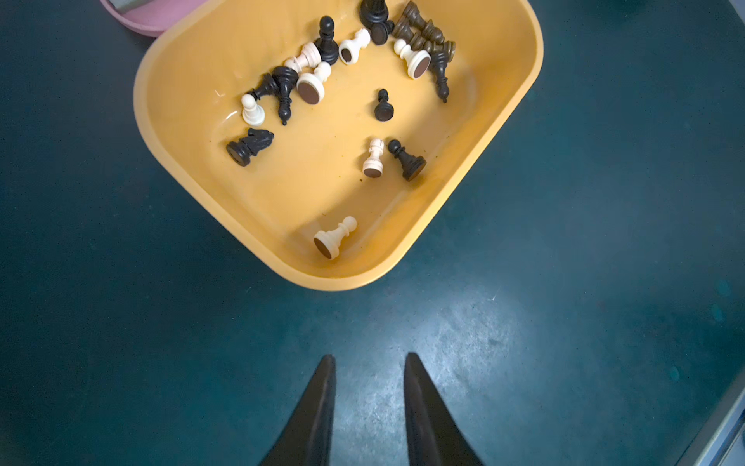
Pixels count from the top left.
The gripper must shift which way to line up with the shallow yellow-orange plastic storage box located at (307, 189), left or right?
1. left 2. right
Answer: 1
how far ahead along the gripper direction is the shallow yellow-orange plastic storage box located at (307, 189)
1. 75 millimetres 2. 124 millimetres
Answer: 2
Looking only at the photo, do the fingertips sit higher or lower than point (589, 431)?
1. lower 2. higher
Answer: 2
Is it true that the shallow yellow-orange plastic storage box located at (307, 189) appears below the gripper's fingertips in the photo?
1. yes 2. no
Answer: 2
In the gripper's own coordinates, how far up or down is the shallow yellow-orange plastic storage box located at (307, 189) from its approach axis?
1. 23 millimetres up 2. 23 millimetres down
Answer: 1
